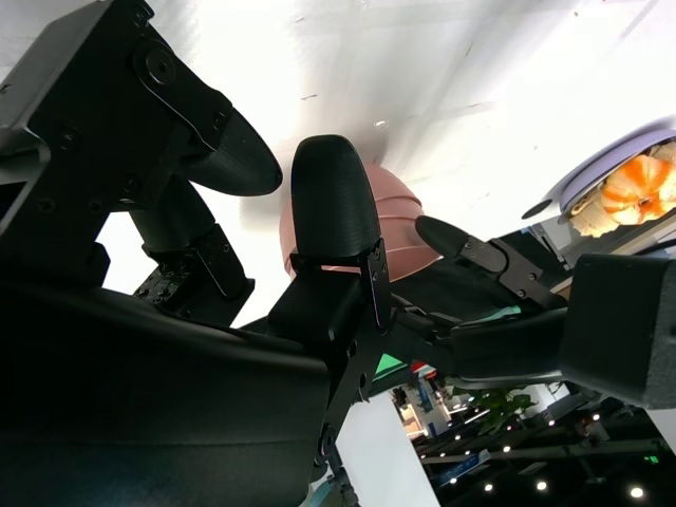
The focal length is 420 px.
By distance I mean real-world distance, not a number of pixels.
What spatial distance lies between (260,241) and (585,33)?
33.6 centimetres

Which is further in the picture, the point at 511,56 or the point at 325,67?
the point at 511,56

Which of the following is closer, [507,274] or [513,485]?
[507,274]

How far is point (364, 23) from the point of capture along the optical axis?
23.7 cm

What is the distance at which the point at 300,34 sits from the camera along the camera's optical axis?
0.225m

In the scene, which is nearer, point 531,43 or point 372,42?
point 372,42

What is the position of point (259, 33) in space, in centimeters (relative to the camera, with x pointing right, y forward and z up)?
(-4.2, 21.4, 11.6)

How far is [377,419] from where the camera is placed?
207.7cm

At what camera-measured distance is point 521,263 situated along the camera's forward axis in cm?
27.9

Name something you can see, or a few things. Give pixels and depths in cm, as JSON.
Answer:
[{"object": "bowls", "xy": [398, 211], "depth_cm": 31.6}]

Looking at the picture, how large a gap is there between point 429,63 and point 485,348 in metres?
0.196

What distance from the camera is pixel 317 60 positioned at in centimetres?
24.6

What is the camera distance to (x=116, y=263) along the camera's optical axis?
342 millimetres

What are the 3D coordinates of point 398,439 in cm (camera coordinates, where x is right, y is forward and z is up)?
(28.6, 205.4, -90.7)

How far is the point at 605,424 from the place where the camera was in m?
4.195

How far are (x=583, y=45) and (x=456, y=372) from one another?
300 millimetres

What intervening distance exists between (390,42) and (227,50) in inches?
4.02

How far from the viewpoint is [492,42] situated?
0.979 ft
